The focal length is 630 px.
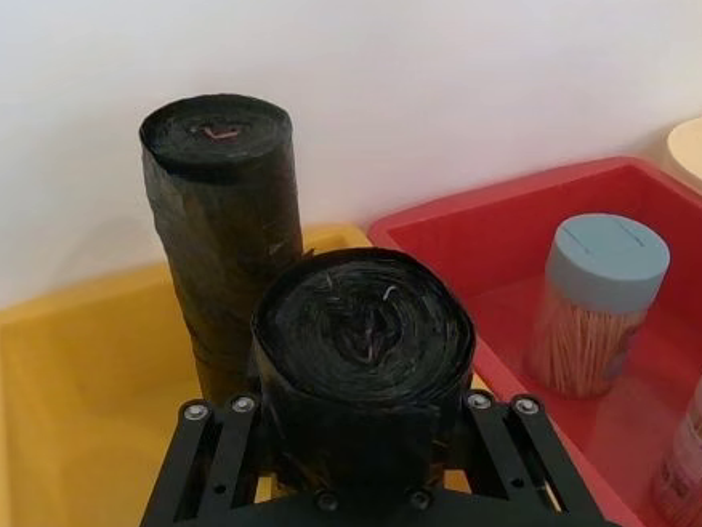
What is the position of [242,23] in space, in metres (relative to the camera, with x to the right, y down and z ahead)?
(-0.046, -0.101, 0.269)

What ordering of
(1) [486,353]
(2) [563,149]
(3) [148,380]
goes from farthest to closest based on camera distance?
(2) [563,149] → (3) [148,380] → (1) [486,353]

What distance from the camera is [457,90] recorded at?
1.123 ft

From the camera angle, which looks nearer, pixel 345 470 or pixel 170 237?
pixel 345 470

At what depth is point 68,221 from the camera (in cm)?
27.1

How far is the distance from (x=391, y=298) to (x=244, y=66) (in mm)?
173

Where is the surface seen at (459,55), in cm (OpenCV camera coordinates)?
(5.6, -10.8, 33.1)

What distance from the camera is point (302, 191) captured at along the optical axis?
1.060 feet

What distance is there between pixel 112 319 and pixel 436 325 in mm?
183

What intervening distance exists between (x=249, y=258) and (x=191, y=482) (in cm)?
7.1

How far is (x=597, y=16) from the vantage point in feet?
1.20

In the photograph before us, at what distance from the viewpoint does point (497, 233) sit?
1.143 feet

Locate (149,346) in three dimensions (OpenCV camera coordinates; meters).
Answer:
(-0.093, 0.039, 0.290)

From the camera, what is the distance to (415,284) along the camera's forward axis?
14.8 centimetres

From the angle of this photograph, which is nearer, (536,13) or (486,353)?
(486,353)

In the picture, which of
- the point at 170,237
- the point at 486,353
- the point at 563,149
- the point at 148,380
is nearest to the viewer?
the point at 170,237

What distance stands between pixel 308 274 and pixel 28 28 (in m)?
0.16

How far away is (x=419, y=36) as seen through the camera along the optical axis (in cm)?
31.4

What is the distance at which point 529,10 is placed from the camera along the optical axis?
34.0 centimetres

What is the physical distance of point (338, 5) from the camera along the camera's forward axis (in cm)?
28.7

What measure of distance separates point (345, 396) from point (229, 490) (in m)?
0.03

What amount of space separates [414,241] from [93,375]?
0.17 meters

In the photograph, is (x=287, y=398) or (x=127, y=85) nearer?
(x=287, y=398)
